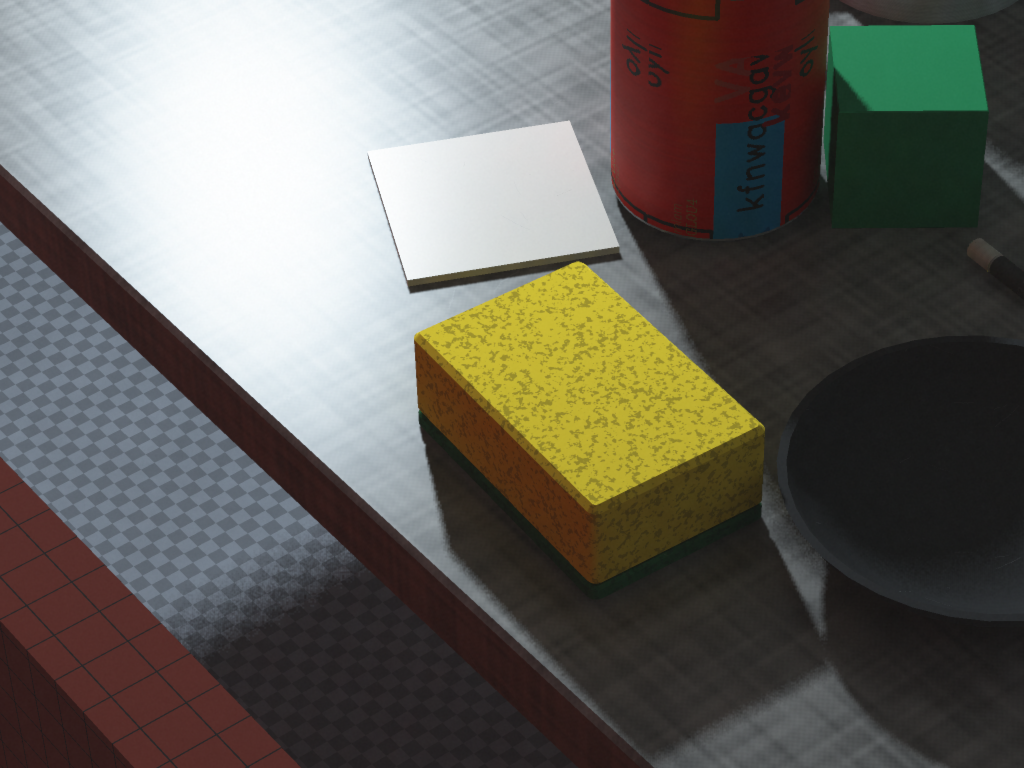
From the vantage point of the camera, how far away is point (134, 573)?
6.713 feet

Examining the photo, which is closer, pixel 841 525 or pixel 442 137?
pixel 841 525

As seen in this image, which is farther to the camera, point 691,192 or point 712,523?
point 691,192

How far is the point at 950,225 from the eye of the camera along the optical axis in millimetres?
1079

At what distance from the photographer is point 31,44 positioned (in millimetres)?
1176

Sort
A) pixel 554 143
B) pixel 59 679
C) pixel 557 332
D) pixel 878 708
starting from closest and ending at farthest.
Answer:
pixel 59 679 → pixel 878 708 → pixel 557 332 → pixel 554 143

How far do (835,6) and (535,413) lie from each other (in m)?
0.298

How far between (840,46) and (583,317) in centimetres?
15.9

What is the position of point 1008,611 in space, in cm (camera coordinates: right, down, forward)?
(15.0, 6.9, 93.2)

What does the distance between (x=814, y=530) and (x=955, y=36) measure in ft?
0.733

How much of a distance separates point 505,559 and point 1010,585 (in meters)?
0.155

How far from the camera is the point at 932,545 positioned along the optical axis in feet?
3.142

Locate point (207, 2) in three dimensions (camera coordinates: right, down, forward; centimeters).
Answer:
(-11.7, -14.7, 119.4)

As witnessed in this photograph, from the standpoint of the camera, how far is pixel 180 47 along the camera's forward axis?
3.846 ft

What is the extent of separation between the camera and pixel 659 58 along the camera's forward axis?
1.029 metres

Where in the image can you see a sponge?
(589, 428)

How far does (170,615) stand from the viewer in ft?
6.616

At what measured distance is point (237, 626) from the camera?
6.587 ft
